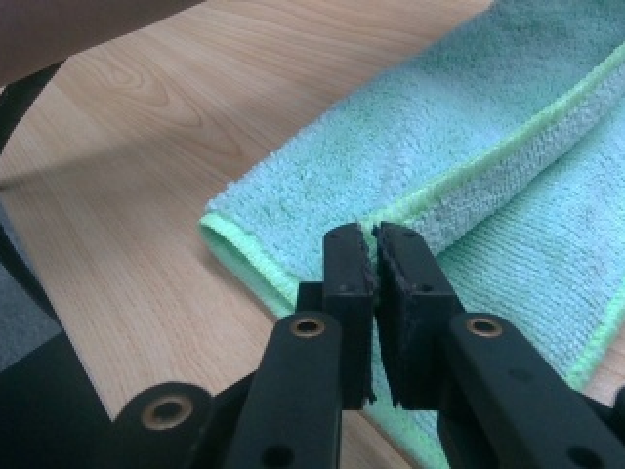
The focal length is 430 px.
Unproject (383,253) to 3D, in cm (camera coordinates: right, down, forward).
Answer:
(1.6, 0.4, 9.4)

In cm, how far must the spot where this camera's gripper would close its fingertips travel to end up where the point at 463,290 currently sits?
4.0

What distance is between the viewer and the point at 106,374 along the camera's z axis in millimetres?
143

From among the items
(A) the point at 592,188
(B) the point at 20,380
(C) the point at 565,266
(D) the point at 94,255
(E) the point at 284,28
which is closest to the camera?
(C) the point at 565,266

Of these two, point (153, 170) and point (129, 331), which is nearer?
point (129, 331)

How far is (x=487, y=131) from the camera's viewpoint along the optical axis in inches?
6.55

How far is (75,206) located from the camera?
0.208m

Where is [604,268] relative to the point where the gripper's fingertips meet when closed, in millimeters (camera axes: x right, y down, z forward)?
(85, 3, 27)

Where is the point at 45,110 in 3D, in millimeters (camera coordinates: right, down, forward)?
(-173, -81, 283)

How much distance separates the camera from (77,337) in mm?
156

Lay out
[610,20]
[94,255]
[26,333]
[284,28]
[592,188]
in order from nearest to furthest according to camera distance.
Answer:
[592,188], [94,255], [610,20], [284,28], [26,333]

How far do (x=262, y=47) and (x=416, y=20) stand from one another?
0.099m

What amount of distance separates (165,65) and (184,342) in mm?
217

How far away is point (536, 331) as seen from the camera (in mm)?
112

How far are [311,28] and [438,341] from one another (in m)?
0.260

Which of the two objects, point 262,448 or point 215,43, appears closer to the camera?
point 262,448

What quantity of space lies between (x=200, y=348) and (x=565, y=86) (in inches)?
7.11

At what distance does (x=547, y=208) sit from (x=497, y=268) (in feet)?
0.111

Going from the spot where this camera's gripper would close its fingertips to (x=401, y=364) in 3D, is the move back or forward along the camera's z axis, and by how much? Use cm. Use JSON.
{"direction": "back", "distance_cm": 3.4}

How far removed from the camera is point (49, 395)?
0.755ft

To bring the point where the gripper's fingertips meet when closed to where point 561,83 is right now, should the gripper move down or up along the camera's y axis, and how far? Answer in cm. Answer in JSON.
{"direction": "up", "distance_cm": 7.4}

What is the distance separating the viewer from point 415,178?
0.152 meters

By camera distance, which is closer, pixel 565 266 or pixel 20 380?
pixel 565 266

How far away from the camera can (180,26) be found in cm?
33.2

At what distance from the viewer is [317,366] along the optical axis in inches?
2.47

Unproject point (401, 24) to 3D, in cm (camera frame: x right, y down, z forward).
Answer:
(5.6, -13.1, 26.0)

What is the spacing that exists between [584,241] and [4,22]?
0.220 metres
